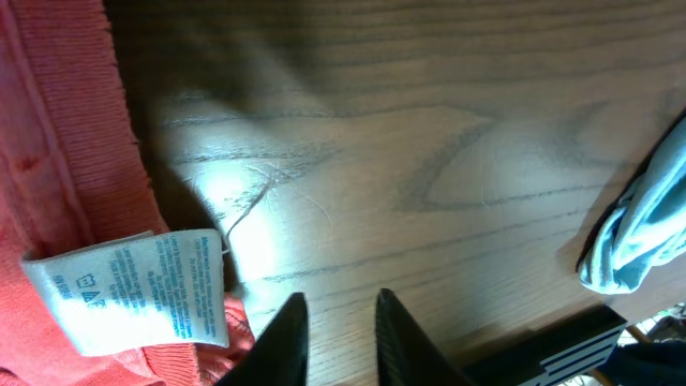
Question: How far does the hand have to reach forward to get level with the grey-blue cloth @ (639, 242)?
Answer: approx. 13.5 centimetres

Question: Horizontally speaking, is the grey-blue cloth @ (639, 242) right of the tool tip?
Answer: yes

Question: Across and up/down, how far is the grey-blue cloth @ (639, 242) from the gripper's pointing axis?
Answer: right 21.0 centimetres and down 6.2 centimetres

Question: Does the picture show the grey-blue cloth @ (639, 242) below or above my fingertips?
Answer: above

